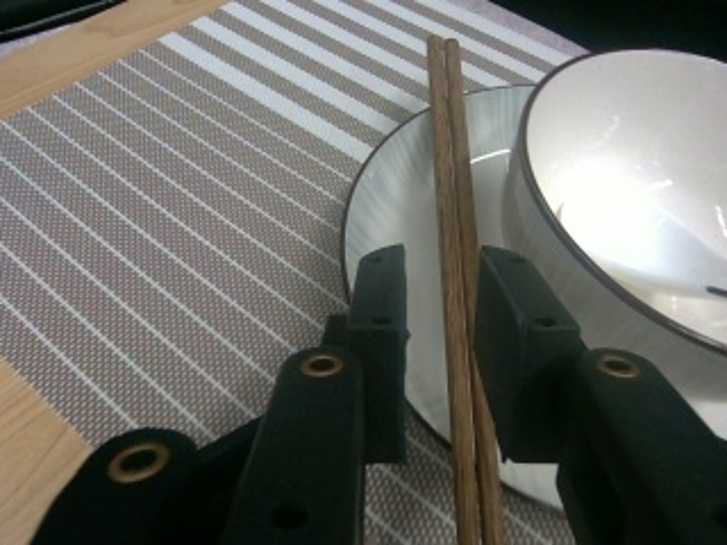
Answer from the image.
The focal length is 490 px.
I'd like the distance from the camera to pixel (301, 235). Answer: Around 8.1 in.
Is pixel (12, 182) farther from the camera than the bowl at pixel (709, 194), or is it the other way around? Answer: Pixel (12, 182).
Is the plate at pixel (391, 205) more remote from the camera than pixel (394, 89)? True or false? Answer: False.
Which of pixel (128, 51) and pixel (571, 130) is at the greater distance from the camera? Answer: Pixel (128, 51).
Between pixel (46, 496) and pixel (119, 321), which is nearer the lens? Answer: Pixel (46, 496).
